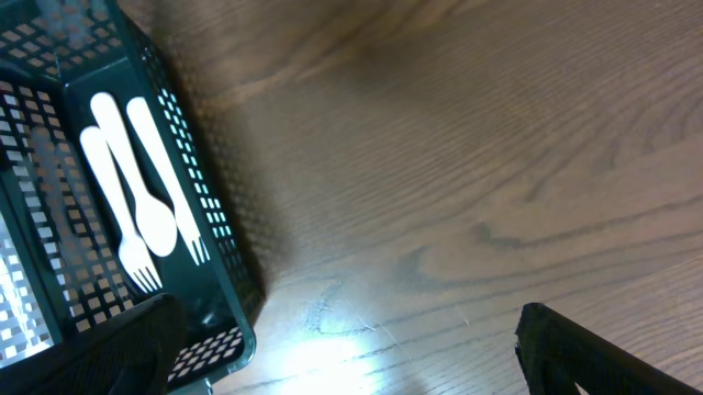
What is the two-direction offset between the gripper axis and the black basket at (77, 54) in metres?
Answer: Left by 0.233 metres; up by 0.056 metres.
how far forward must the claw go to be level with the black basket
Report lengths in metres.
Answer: 0.250 metres.
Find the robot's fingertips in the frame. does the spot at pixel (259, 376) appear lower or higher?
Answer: Lower.
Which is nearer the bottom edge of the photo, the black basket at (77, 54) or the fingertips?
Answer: The fingertips.
